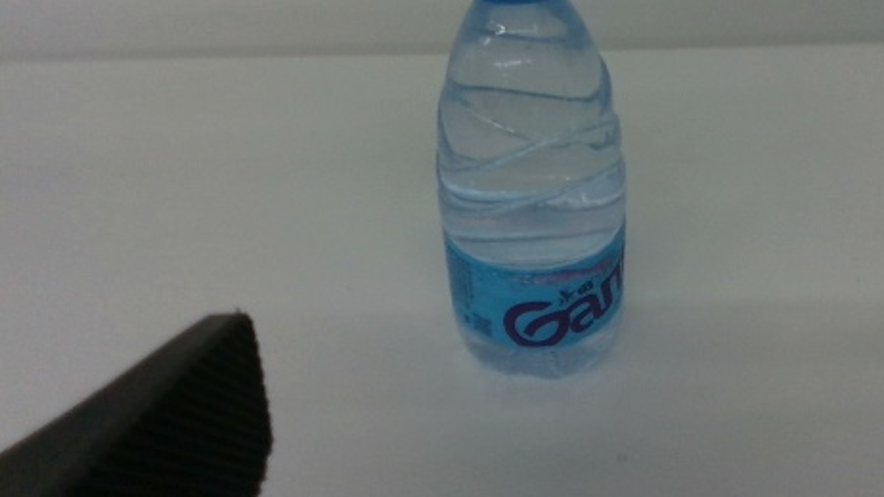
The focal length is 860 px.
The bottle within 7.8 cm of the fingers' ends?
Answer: no
